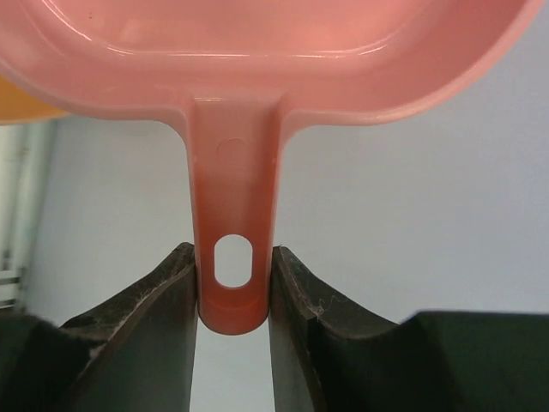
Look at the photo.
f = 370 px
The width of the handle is 24 millimeters.
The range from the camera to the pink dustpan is 108 millimeters.
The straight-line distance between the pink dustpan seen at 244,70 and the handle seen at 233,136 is 22 millimeters.
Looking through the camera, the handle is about 101 millimeters away.
